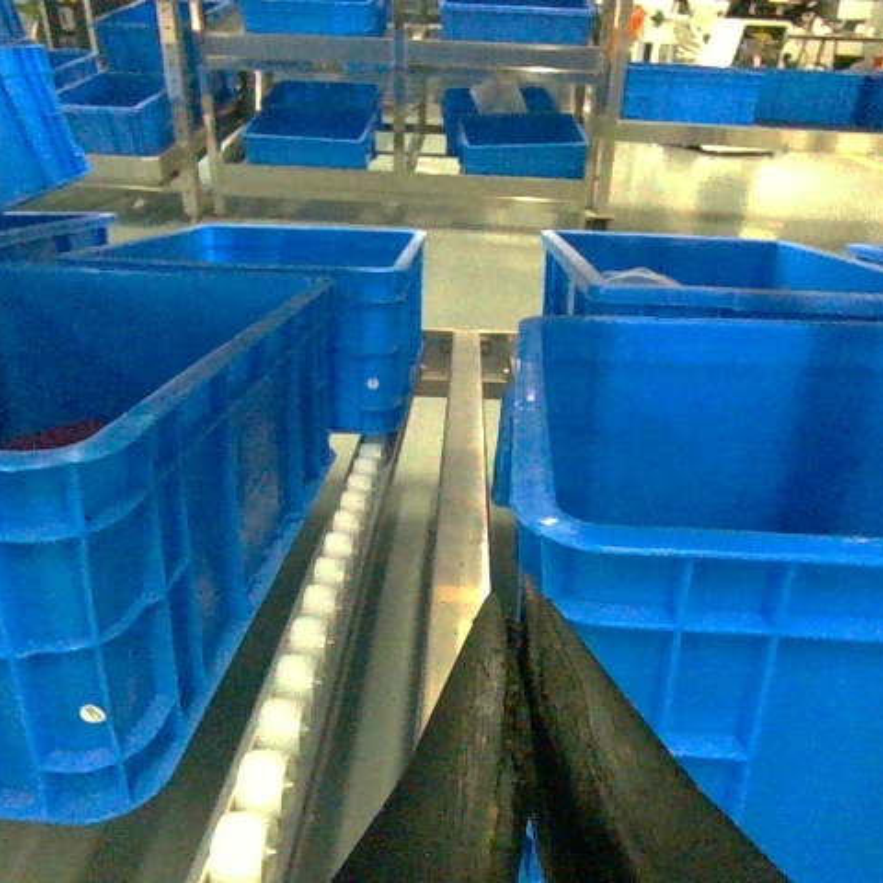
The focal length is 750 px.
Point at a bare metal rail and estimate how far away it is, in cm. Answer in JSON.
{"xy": [457, 534], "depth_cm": 54.3}
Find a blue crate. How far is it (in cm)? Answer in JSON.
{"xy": [72, 534], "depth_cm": 24.9}
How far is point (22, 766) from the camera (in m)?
0.292
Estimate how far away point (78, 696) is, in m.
0.283
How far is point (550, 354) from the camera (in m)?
0.523
